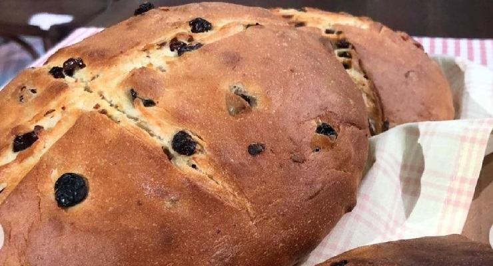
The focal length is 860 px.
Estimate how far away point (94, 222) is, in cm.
27.2
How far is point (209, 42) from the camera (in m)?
0.311
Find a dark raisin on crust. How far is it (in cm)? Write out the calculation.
Location: (70, 189)
Edge pixels: (58, 206), (80, 175)
Apparent size = sqrt((80 - 58)**2 + (206 - 175)**2) = 38 px
True size ~ 1.2 cm
Depth = focal length * true size / apparent size = 860 * 1.2 / 38 = 27.2 cm
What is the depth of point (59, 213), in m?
0.273
